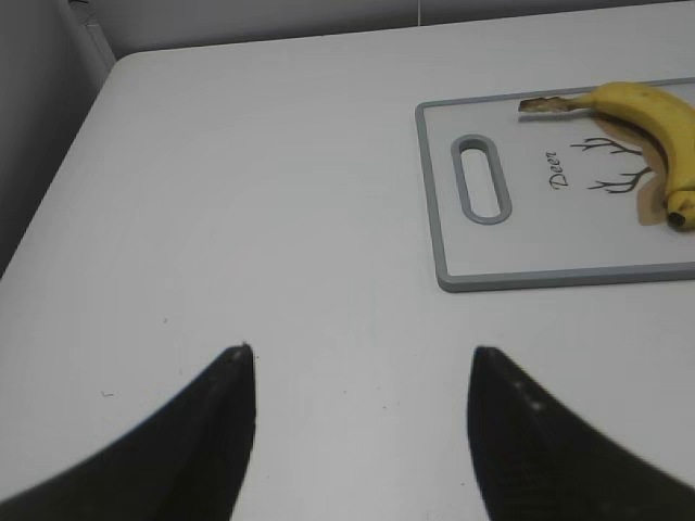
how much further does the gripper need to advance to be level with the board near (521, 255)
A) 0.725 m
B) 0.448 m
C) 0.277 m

C

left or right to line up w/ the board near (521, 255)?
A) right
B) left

A

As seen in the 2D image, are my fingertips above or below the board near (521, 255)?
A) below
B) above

A

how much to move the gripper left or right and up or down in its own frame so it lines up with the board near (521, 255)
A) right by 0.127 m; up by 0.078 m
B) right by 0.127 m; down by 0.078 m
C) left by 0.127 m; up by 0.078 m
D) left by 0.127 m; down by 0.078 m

B

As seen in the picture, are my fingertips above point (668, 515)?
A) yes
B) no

A

